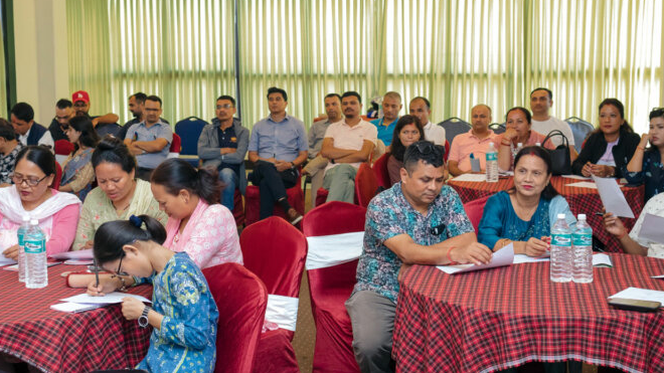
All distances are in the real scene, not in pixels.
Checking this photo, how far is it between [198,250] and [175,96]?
918cm

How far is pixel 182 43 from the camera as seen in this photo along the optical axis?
1251 cm

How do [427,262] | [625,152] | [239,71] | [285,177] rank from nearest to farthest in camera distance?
[427,262]
[625,152]
[285,177]
[239,71]

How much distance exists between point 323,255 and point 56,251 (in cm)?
124

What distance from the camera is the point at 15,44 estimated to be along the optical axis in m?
10.3

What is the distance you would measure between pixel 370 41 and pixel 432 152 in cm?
859

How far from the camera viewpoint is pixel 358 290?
13.4 feet

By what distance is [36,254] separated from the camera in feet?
11.2

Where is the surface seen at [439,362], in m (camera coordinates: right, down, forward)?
(0.38, 0.62, 3.15)

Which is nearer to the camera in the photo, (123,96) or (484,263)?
(484,263)

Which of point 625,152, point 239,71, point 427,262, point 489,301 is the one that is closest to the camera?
point 489,301

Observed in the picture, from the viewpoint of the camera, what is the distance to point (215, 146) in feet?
28.7

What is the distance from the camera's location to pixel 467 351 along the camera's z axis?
304 cm

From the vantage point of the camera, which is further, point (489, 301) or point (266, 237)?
point (266, 237)

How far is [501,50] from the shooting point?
12.1 m

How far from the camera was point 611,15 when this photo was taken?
1183 cm

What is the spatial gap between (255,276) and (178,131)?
6.75m

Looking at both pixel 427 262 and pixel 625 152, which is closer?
pixel 427 262

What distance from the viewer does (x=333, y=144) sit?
28.2 ft

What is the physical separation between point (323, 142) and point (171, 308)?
563 centimetres

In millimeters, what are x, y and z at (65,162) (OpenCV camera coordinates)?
(-2415, -219, 8138)

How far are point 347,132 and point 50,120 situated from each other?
4204 mm

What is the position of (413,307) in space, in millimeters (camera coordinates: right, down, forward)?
(302, 445, 3313)
